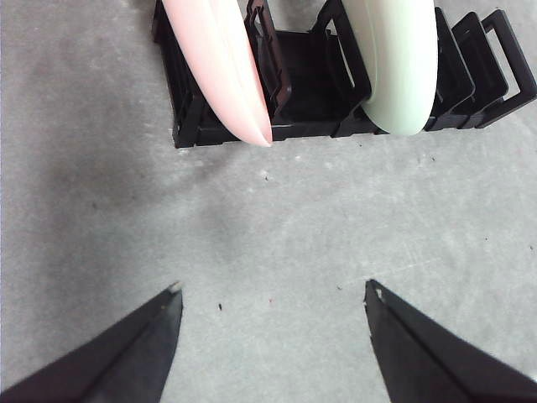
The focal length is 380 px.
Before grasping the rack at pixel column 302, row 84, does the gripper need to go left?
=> No
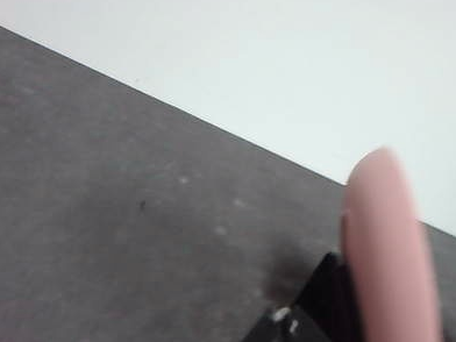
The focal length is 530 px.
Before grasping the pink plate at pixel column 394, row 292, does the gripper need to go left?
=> No
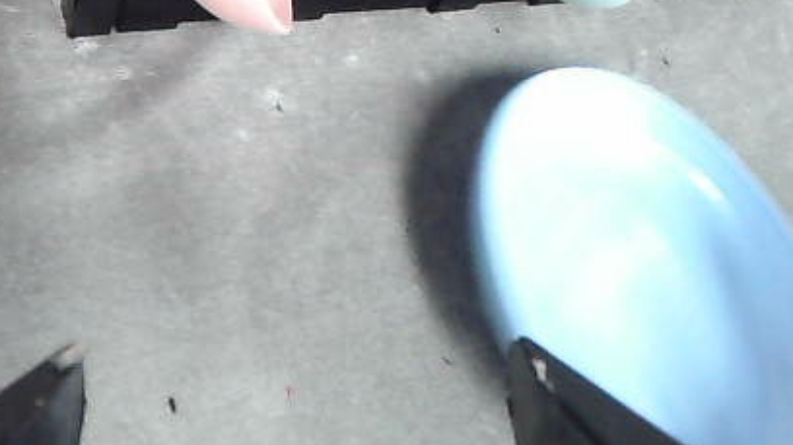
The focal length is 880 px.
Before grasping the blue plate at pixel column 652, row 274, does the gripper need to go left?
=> No
